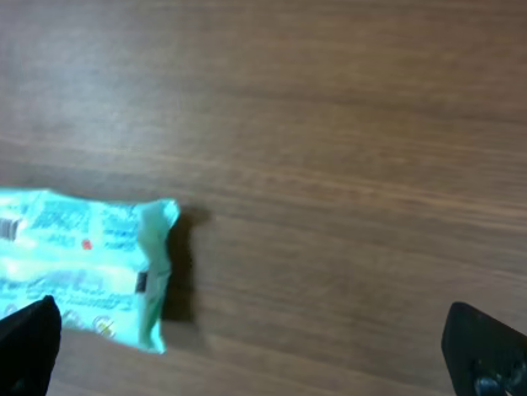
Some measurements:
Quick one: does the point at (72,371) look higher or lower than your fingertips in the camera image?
Lower.
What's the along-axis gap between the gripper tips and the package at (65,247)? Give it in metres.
~0.102 metres.
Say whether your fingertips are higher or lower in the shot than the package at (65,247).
Lower.
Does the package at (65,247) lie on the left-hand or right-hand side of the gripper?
Left.
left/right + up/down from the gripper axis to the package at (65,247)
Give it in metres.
Left by 0.099 metres, then down by 0.051 metres.
